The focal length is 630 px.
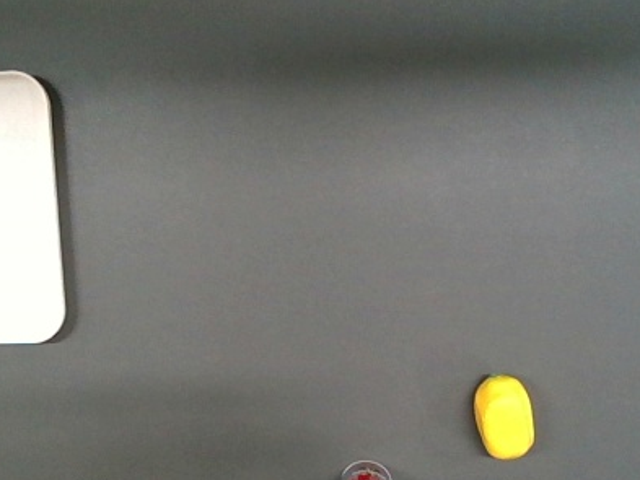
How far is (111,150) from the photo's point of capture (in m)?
0.620

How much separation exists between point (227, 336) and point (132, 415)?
5.13 inches

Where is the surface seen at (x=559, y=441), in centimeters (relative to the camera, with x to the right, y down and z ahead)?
(23.6, 20.0, 60.3)

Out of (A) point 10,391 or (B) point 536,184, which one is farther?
(A) point 10,391

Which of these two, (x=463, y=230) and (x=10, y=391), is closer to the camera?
(x=463, y=230)

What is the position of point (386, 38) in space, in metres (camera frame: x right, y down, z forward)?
(0.063, -0.188, 0.598)

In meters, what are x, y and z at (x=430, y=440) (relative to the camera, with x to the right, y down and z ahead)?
(0.110, 0.200, 0.612)

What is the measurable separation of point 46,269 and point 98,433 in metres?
0.176

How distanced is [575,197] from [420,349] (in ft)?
0.674

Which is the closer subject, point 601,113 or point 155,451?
point 601,113

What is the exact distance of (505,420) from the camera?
566mm

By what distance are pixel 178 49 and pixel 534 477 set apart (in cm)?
54.5

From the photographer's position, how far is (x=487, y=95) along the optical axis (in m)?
0.594

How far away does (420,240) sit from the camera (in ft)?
1.981

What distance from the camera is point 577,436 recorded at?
1.975ft

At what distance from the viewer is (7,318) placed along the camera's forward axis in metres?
0.632

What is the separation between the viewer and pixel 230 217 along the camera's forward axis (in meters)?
0.615

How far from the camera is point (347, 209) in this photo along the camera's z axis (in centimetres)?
60.7

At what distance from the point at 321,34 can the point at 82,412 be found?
445 mm

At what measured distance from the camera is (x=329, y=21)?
601mm

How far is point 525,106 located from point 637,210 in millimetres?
145
